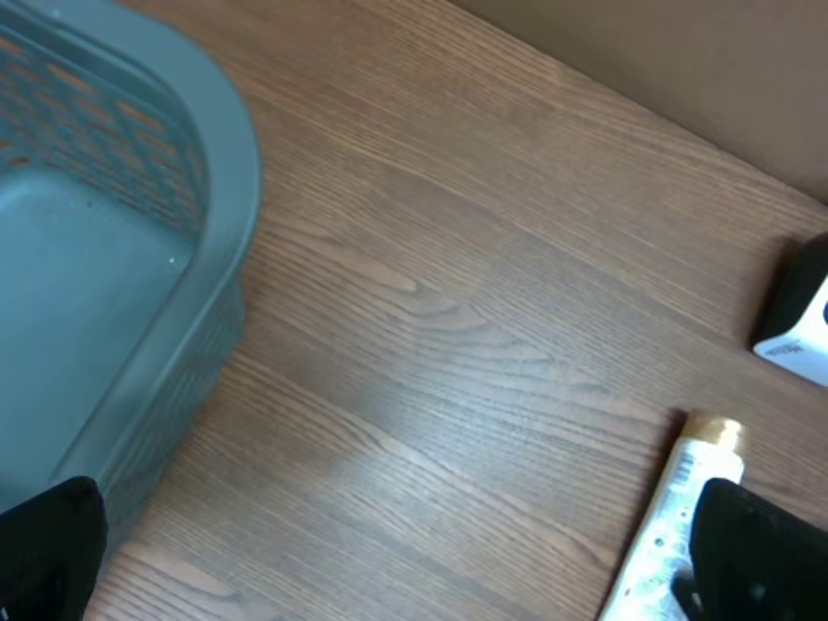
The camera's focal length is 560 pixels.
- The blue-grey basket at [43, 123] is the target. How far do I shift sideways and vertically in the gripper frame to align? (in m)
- 0.205 m to the left and 0.028 m up
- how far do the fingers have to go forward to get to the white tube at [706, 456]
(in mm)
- About 283 mm
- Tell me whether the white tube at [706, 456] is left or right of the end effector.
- Right
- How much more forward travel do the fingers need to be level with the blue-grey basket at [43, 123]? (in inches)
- About 10.8 in
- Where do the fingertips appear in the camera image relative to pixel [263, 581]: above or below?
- Above
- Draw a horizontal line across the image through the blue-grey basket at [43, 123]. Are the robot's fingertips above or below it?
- Below
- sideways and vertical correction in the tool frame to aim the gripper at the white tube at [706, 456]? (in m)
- 0.256 m to the right and 0.230 m down
